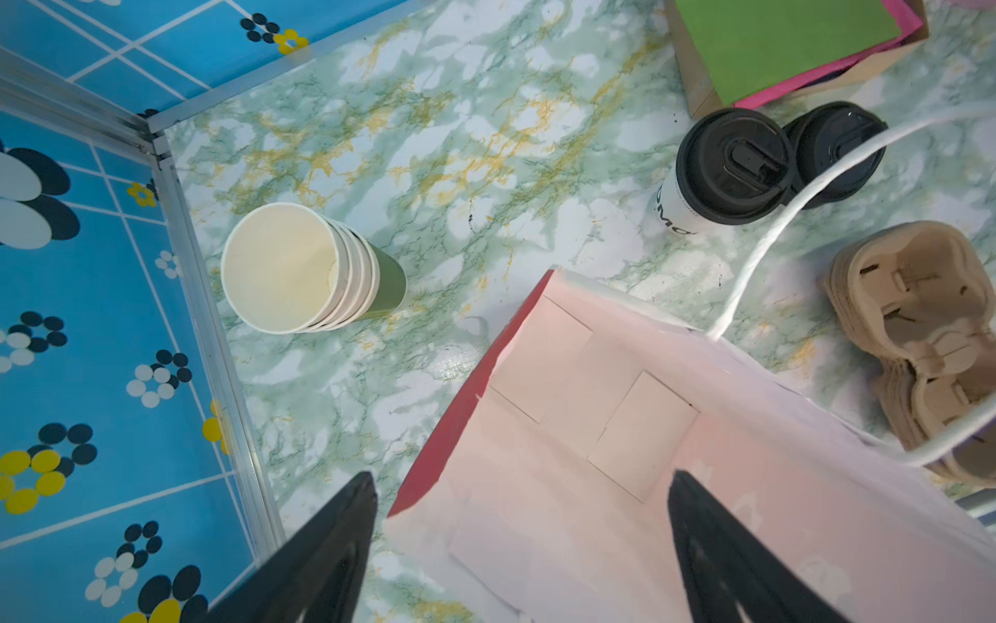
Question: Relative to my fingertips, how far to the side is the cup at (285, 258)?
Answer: 0.185 meters left

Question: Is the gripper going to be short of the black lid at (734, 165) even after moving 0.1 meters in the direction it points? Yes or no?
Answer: Yes

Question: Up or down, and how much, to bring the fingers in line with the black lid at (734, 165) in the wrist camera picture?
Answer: 0.046 meters up

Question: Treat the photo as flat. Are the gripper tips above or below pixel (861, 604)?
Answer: Above

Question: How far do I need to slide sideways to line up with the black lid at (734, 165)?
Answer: 0.171 meters right

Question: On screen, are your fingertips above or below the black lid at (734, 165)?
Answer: Below

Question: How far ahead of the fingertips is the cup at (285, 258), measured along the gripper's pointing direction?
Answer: 0.202 meters

